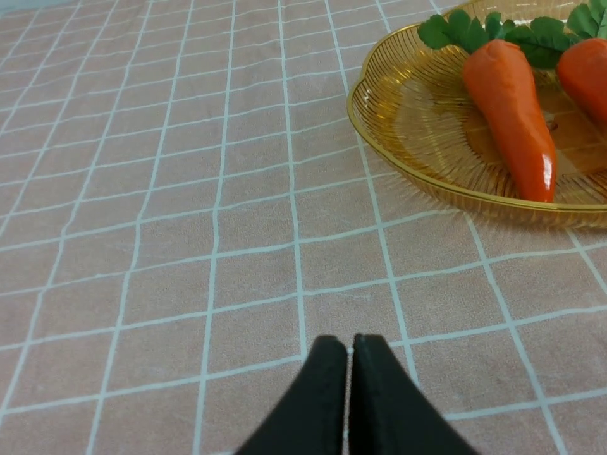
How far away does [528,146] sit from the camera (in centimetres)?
30.2

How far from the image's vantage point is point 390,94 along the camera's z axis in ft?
1.282

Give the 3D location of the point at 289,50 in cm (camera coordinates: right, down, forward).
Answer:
(-1.2, -15.6, 50.8)

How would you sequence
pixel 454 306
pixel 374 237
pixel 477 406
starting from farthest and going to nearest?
pixel 374 237
pixel 454 306
pixel 477 406

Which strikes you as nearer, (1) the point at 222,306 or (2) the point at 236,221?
(1) the point at 222,306

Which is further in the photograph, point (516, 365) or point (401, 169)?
point (401, 169)

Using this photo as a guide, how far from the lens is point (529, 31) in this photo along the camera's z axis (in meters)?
0.383

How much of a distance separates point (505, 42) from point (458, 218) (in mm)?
133

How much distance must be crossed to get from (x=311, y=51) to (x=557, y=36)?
206 millimetres

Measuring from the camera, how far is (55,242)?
359mm

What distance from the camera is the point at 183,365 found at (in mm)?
272

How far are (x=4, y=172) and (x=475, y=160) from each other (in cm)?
33.4

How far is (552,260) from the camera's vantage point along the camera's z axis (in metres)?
0.275

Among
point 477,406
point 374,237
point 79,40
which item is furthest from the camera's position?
point 79,40

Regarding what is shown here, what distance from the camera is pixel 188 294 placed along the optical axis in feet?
1.003

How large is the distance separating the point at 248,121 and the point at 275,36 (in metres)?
0.143

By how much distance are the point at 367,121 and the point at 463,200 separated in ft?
0.299

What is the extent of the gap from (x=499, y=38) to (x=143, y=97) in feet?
0.933

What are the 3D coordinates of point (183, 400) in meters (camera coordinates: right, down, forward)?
(-0.053, 0.077, 0.258)

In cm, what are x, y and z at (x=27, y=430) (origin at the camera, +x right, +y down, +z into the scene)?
(-12.3, 9.1, 26.3)

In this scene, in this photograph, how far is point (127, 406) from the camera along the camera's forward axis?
0.262m

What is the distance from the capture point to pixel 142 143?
0.429 m

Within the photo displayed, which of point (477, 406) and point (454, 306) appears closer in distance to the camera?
point (477, 406)
